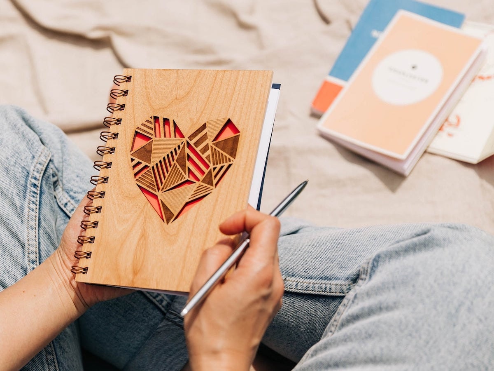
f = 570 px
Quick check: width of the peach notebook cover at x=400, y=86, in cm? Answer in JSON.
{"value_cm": 10.2}
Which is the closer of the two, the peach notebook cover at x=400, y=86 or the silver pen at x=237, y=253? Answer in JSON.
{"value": "silver pen"}
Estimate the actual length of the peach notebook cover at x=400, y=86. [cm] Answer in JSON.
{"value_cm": 18.1}
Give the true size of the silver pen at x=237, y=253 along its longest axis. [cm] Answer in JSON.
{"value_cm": 12.5}
